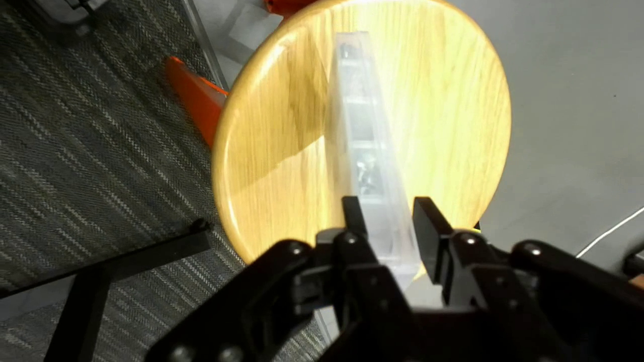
<question>For the log: distance between the spot at (x=537, y=113) and the stool at (x=453, y=116), in inches?</question>
<answer>Approximately 46.2 in</answer>
<question>How far away from the viewer does the spot at (x=262, y=153) sit, in inches?</question>
<answer>Approximately 12.4 in</answer>
<question>Could you check which is nearer to the camera, the stool at (x=453, y=116) or the spot at (x=537, y=113)?</question>
<answer>The stool at (x=453, y=116)</answer>
<question>Is the spot at (x=621, y=263) farther from the camera than the spot at (x=540, y=175)?</question>
<answer>Yes</answer>
<question>What's the distance to the spot at (x=275, y=168) from the camera position, in inches?</question>
<answer>Approximately 12.8 in</answer>
<question>I'd like the distance from the camera to the spot at (x=417, y=96). (Unit: inches)</question>
<answer>Approximately 14.0 in</answer>
